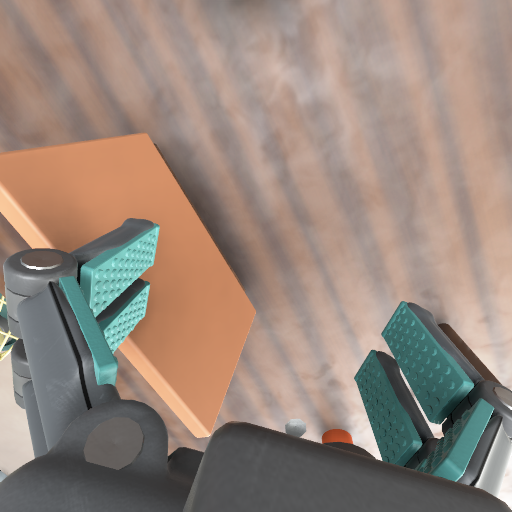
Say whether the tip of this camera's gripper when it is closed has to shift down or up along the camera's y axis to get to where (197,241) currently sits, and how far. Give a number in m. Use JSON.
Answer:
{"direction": "up", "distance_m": 0.036}

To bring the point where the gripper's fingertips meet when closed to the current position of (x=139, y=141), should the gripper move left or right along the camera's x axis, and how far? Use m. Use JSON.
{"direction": "left", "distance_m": 0.089}

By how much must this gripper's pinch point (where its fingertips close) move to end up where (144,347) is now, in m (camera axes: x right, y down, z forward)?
(-0.064, 0.024, 0.014)

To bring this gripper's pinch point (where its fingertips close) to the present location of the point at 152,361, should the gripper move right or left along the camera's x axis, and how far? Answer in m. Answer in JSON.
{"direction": "left", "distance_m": 0.060}

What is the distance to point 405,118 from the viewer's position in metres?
0.24

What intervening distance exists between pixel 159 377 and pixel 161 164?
0.15 meters

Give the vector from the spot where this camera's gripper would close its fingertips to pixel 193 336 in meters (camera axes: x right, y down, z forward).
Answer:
(-0.046, 0.028, 0.048)

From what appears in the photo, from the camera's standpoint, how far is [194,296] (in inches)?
7.71

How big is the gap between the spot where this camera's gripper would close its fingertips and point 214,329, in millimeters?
83

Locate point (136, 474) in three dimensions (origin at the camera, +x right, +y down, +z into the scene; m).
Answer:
(-0.017, 0.031, 0.039)

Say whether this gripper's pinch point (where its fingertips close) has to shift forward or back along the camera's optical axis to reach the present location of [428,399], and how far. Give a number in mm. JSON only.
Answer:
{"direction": "back", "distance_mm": 38}

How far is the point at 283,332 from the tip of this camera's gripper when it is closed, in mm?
223

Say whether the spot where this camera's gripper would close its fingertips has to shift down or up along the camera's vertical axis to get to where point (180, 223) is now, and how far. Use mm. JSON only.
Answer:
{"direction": "up", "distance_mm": 49}

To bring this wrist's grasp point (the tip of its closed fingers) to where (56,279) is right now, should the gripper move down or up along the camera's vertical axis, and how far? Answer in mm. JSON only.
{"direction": "up", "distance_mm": 19}

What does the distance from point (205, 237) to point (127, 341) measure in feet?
0.36

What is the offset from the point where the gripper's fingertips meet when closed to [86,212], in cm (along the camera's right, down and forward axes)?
(-9.3, -4.7, 1.0)

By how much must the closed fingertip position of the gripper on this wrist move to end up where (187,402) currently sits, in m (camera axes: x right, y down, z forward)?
(-0.044, 0.059, 0.026)

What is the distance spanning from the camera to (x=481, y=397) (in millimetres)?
82

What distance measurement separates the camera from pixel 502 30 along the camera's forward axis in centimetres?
21.3

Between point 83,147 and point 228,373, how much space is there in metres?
0.17
